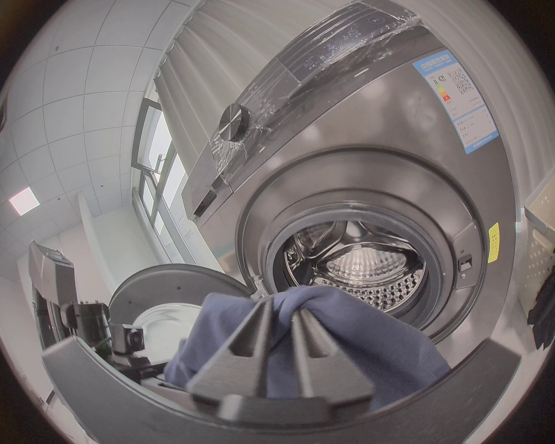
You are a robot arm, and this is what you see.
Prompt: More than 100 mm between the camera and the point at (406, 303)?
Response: Yes

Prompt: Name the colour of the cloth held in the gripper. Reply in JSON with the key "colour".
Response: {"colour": "blue"}

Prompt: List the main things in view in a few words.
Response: Washing machine, cloth, gripper, window, curtain, ceiling light

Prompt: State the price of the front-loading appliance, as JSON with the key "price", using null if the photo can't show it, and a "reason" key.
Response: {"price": null, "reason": "The price can't be told from the photo."}

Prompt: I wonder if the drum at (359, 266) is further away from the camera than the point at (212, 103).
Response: No

